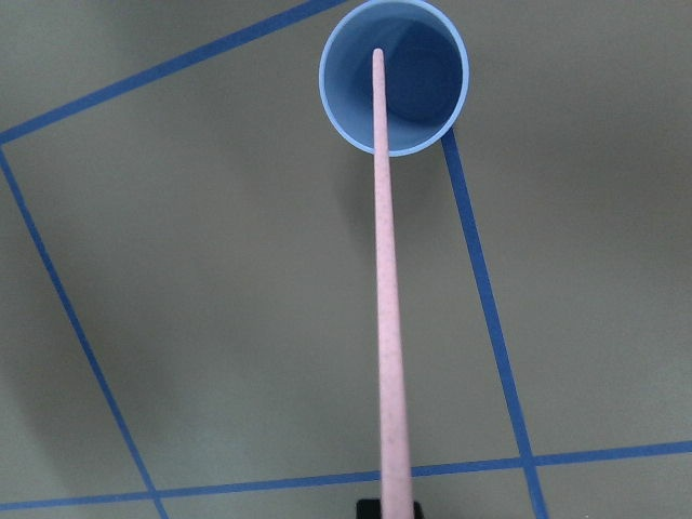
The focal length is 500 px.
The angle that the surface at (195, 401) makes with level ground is 0°.
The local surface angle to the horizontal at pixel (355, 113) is 82°.
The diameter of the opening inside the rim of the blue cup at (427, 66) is 7 cm.
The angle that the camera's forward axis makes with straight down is 23°.
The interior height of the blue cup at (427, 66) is 10 cm.
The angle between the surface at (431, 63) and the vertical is 88°.
